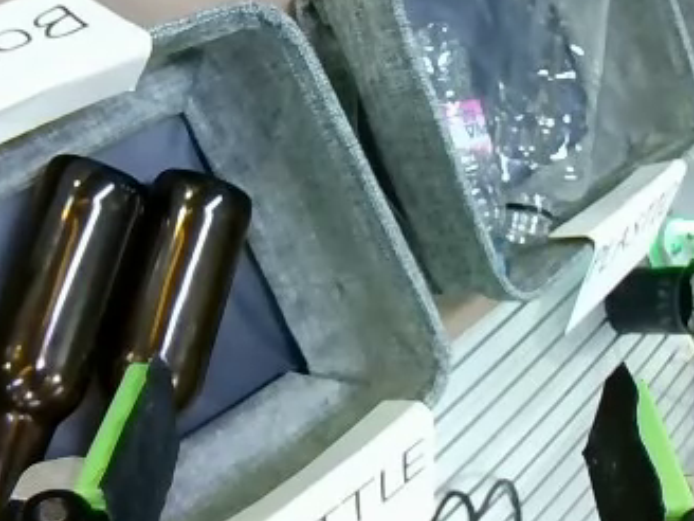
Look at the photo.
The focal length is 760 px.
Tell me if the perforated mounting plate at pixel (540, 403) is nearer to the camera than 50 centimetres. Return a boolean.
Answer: false
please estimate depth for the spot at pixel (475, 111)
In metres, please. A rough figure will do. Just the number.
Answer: 0.52
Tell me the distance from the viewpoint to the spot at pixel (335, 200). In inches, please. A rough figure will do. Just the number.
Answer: 15
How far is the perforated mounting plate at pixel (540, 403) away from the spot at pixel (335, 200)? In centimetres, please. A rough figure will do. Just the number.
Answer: 45
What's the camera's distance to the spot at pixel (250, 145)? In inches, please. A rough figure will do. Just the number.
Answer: 16
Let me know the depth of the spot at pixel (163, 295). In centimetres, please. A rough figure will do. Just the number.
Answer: 36
